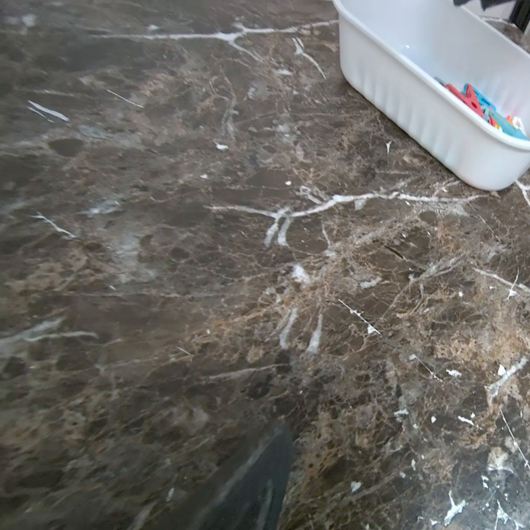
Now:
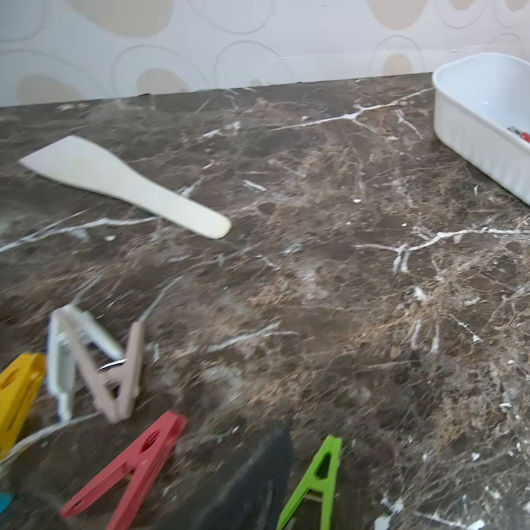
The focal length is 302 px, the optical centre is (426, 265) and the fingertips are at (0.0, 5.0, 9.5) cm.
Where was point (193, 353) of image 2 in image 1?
out of view
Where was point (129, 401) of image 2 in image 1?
out of view
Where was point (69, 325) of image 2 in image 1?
out of view
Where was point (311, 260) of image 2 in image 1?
[134, 225]
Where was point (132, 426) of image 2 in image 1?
out of view
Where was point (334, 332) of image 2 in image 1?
[159, 330]
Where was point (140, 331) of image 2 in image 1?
out of view
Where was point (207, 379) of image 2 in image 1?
out of view
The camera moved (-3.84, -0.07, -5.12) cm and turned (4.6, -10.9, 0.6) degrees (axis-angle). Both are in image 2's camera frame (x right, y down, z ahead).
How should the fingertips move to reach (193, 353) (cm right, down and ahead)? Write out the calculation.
In image 1: out of view, so can't triangulate
Depth by eye ≈ 21.2 cm
Right of the camera ≈ -16.4 cm
Down from the camera ≈ 5.8 cm
Offset = (right, down, depth) - fingertips = (-16.4, 5.8, 21.2) - (0.0, 5.0, 9.5) = (-16.4, 0.8, 11.7) cm
Between the fingers? no
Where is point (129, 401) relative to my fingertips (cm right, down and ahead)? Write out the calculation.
In image 1: out of view, so can't triangulate
Depth by eye ≈ 18.2 cm
Right of the camera ≈ -18.0 cm
Down from the camera ≈ 7.7 cm
Offset = (right, down, depth) - fingertips = (-18.0, 7.7, 18.2) - (0.0, 5.0, 9.5) = (-18.0, 2.7, 8.7) cm
Between the fingers? no
